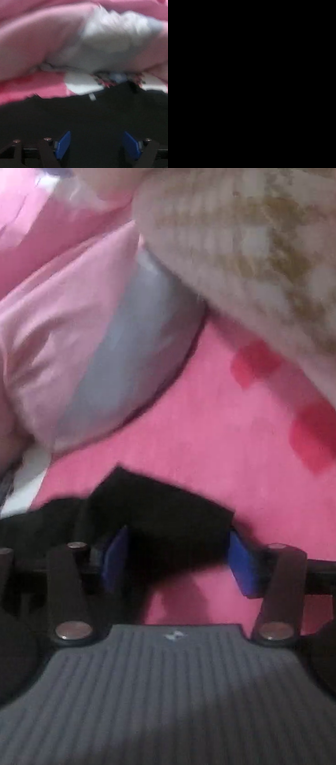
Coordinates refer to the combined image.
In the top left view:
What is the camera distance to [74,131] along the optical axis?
0.18 metres

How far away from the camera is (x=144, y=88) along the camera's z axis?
29.0 cm

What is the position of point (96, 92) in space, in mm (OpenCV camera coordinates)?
(24, 16, 265)

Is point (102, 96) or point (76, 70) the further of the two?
point (76, 70)

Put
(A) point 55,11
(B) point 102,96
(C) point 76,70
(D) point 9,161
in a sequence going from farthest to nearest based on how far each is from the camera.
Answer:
(C) point 76,70
(B) point 102,96
(A) point 55,11
(D) point 9,161

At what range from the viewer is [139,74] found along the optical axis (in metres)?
0.34

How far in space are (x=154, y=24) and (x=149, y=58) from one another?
7.9cm

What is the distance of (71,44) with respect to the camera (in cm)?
25.5

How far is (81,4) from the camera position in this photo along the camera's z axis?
0.23 meters

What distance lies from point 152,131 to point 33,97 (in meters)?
0.21

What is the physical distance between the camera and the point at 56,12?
21.7cm

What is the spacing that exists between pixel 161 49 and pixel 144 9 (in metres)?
0.10

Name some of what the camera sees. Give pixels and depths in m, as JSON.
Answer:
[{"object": "black garment", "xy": [96, 114], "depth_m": 0.216}, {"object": "duvet", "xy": [58, 27], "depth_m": 0.227}]

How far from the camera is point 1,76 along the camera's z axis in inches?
10.17

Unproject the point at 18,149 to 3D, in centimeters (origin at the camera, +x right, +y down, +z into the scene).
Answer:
(-4.6, 4.3, 8.0)

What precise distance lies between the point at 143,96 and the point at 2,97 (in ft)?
0.90

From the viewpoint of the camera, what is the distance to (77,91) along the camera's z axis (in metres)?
0.27
